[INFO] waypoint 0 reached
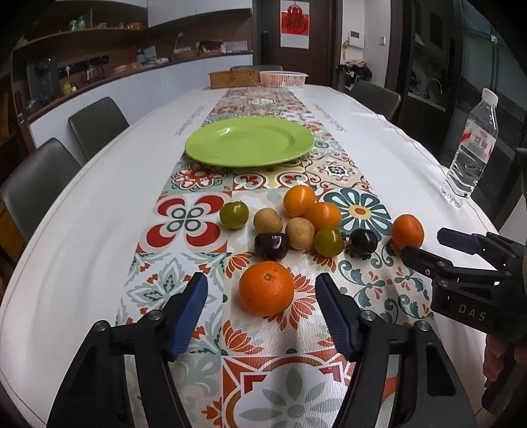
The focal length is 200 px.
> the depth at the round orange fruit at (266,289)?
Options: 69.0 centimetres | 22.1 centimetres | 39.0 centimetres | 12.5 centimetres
12.5 centimetres
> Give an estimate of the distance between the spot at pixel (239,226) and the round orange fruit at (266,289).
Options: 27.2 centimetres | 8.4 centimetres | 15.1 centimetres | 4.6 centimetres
8.4 centimetres
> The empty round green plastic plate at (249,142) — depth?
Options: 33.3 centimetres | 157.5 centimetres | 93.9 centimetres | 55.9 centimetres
33.3 centimetres
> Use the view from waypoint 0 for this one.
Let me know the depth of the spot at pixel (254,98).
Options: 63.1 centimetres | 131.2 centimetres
63.1 centimetres
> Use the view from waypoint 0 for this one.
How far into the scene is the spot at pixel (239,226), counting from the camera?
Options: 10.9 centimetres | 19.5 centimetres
19.5 centimetres
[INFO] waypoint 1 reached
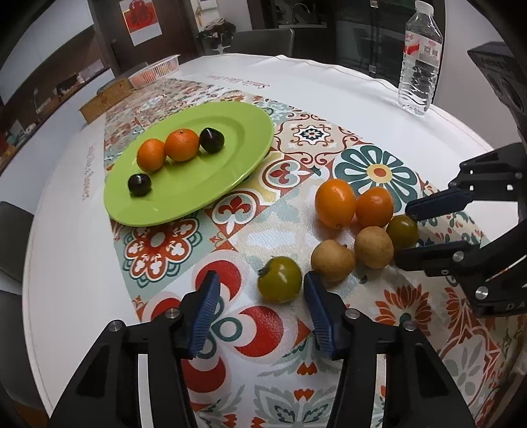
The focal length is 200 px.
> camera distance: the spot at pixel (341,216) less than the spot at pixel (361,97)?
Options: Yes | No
Yes
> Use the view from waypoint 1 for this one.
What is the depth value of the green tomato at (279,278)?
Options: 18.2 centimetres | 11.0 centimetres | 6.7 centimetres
11.0 centimetres
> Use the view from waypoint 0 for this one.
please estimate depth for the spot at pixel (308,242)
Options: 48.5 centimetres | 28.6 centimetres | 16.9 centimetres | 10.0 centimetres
16.9 centimetres
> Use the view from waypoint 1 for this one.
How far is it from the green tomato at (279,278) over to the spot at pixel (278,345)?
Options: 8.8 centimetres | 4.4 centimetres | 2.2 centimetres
4.4 centimetres
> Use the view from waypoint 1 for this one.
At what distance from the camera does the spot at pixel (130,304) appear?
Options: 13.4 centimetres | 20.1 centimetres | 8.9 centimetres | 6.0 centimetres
13.4 centimetres
